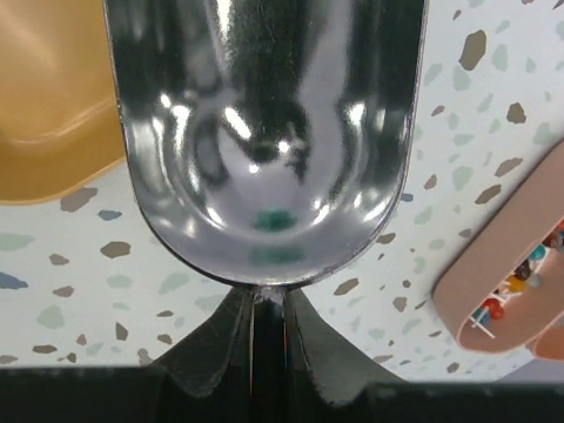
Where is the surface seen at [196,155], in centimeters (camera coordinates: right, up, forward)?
(-1.9, 1.3, 10.5)

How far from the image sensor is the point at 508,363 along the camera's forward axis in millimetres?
501

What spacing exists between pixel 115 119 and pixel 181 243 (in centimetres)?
12.3

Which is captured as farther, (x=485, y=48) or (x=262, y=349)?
(x=485, y=48)

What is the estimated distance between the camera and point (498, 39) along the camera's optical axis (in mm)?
255

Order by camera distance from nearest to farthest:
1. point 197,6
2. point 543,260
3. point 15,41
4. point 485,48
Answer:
point 197,6, point 15,41, point 485,48, point 543,260

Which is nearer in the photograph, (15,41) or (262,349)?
(262,349)

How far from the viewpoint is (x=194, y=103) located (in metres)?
0.103

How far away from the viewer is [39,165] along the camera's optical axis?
20.3 centimetres

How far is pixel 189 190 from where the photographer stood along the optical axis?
0.106 metres

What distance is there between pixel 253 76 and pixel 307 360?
6.0 cm

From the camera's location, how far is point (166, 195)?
0.105 m

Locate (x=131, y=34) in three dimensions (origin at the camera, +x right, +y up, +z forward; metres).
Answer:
(-0.032, 0.037, 0.097)

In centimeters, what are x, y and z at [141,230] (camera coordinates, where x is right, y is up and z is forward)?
(-7.8, -1.1, 25.7)

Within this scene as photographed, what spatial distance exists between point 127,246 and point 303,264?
17.8 cm

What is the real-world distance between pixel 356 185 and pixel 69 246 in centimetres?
19.4

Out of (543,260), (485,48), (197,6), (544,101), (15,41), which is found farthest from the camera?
(543,260)

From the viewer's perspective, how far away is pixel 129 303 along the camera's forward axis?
285 millimetres

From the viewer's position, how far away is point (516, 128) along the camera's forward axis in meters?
0.298

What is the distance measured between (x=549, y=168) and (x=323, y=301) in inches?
7.03

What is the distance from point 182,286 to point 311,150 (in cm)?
20.5

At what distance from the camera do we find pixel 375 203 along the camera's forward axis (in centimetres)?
10.9

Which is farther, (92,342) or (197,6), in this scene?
(92,342)
